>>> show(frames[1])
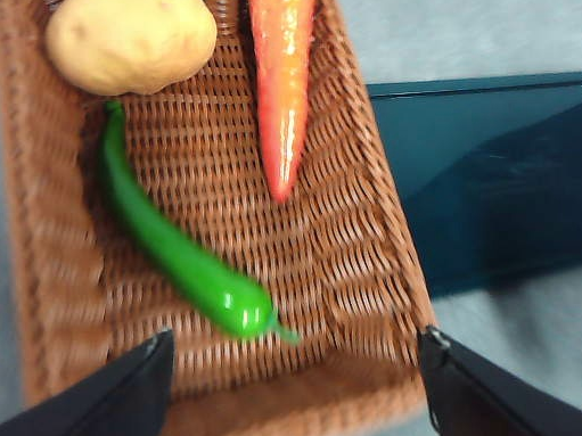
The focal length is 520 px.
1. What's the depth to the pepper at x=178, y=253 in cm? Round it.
27 centimeters
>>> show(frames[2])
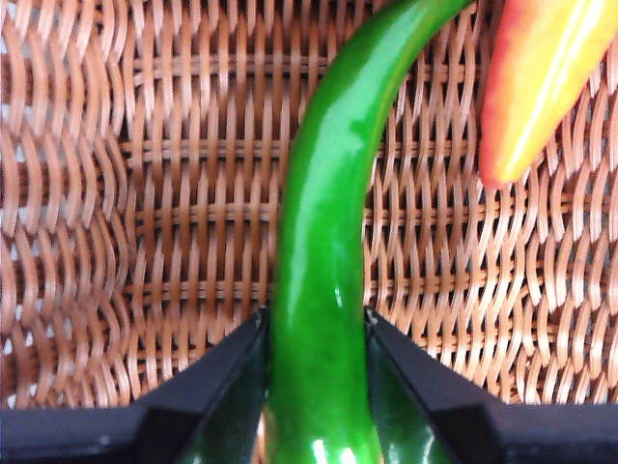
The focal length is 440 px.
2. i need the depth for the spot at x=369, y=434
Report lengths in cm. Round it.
11 centimeters
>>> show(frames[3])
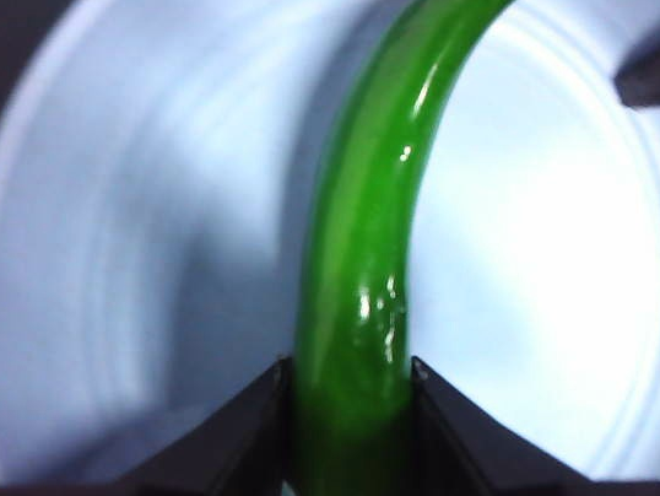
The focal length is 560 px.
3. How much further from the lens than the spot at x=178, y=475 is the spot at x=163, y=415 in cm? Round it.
6 centimeters
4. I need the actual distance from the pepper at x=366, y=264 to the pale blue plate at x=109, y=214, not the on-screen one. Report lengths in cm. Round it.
6 centimeters
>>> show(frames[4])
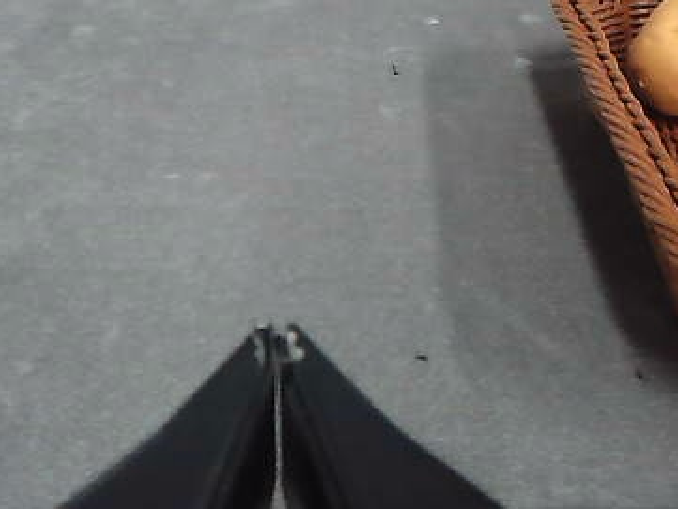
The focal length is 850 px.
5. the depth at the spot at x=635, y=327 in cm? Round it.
32 centimeters
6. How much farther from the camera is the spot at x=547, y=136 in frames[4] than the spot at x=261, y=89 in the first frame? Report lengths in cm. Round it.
10 centimeters
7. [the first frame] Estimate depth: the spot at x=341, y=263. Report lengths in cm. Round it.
31 centimeters
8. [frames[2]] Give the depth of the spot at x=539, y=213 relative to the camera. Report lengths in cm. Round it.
15 centimeters
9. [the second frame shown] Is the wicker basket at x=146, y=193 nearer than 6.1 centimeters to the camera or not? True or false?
False
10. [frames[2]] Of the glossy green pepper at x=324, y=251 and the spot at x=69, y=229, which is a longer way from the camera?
The spot at x=69, y=229
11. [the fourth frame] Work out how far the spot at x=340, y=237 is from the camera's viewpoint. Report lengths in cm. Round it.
36 centimeters
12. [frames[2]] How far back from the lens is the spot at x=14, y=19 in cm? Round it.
11 centimeters
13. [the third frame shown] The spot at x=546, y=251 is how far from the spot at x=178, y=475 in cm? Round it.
13 centimeters
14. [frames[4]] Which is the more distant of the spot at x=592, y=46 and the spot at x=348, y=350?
The spot at x=592, y=46
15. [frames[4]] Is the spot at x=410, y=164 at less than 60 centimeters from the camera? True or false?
True
